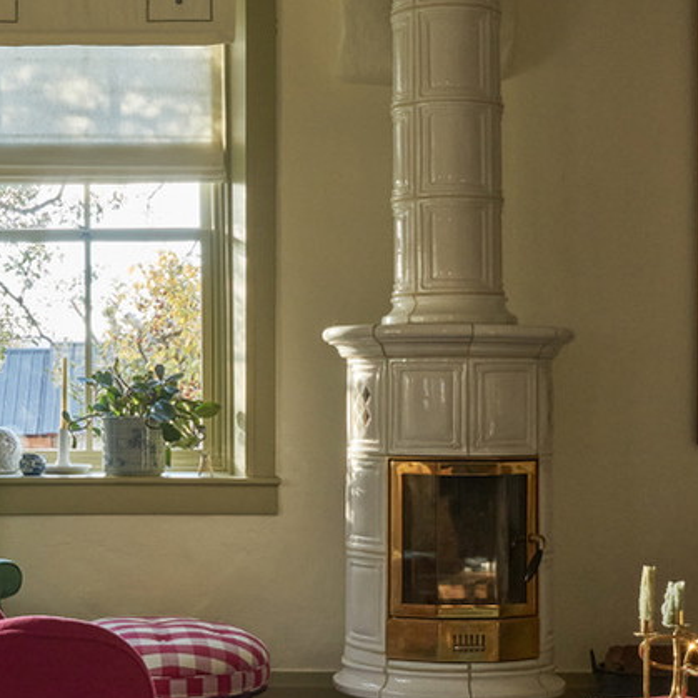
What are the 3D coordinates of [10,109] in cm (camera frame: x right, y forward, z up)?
(-110, 548, 78)

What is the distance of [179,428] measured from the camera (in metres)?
5.29

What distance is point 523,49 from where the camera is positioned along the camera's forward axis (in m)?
5.23

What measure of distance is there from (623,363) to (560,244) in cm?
43

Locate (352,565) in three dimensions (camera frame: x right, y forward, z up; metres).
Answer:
(0.01, 4.74, -0.63)

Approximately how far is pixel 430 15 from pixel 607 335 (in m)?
1.19

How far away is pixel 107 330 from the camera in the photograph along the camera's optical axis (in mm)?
5482

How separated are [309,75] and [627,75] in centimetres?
102

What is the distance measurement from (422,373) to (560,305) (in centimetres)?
82

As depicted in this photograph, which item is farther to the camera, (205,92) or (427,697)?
(205,92)

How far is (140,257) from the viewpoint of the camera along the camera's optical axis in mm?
5490

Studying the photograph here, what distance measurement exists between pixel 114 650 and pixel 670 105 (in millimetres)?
3556

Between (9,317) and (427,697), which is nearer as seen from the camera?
(427,697)

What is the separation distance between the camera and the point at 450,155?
468cm

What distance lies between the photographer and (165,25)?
17.4ft

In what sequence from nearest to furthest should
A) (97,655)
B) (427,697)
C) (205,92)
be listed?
(97,655), (427,697), (205,92)

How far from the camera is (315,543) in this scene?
5.22 m

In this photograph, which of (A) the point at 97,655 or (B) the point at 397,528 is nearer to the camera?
(A) the point at 97,655

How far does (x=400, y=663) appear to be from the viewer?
456 centimetres

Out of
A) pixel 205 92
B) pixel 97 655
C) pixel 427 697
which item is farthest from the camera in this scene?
pixel 205 92

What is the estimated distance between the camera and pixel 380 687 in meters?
4.57

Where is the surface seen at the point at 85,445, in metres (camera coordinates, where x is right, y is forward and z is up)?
(-0.87, 5.50, -0.32)

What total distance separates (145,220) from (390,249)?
85cm
